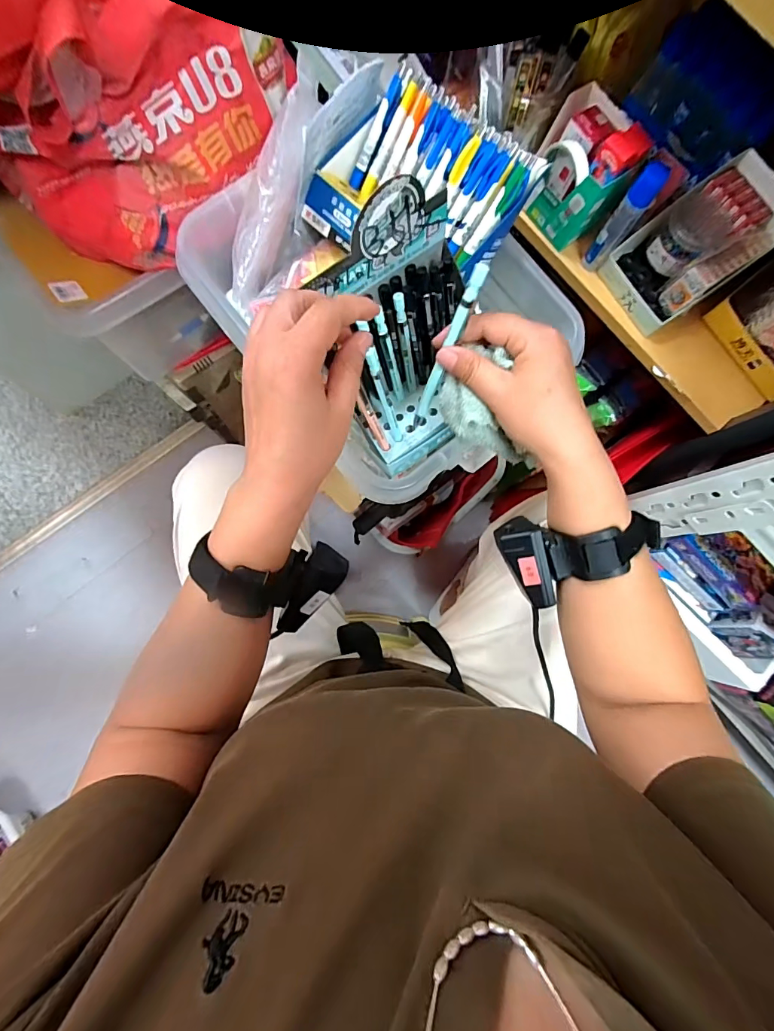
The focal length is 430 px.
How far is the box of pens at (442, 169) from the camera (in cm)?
40.7
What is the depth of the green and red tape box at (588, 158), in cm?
51.2
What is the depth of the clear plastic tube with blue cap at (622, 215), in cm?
50.0
